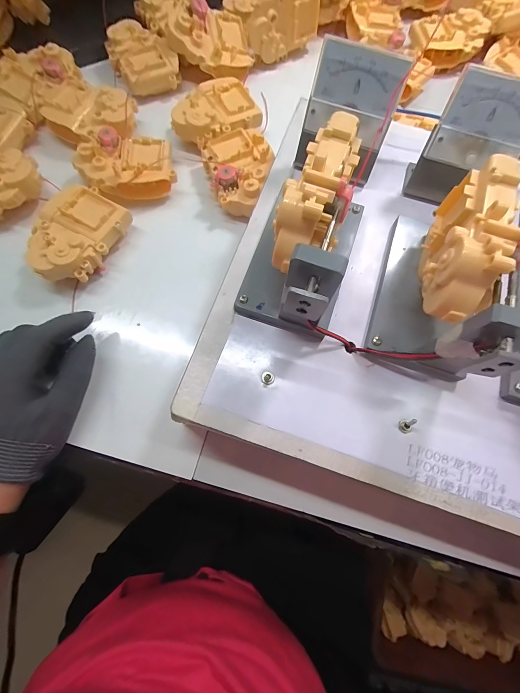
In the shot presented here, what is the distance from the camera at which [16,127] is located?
1.070ft

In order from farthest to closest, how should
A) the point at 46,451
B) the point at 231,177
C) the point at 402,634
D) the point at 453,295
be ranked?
the point at 402,634 > the point at 231,177 > the point at 46,451 > the point at 453,295

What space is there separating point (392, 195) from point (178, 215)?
0.697 feet

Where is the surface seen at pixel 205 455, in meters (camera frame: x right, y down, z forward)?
(-0.046, 0.094, 0.268)

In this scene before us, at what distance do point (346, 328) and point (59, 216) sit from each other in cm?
28.4

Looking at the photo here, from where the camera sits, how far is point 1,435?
0.225 meters

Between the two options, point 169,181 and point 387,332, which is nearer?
point 387,332

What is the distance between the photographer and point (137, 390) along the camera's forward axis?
0.279m

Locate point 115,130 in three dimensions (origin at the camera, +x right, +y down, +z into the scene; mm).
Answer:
(-149, -224, 324)

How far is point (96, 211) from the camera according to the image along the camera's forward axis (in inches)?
11.63

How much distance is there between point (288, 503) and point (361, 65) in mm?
338

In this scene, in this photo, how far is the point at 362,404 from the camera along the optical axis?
0.214 m

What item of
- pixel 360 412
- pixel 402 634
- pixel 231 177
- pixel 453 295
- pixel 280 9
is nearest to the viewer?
pixel 453 295

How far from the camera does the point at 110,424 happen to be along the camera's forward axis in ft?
0.890

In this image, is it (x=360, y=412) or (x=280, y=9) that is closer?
(x=360, y=412)

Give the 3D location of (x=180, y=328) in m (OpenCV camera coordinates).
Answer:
(-0.077, -0.017, 0.304)

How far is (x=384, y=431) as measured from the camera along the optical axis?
0.208 m

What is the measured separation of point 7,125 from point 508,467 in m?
0.537

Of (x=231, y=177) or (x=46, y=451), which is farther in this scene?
(x=231, y=177)

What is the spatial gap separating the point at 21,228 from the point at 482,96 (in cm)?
43.4

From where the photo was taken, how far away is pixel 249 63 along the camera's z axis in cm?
39.2

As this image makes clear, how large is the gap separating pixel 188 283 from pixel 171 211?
89 millimetres

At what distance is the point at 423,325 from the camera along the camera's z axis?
0.221 metres
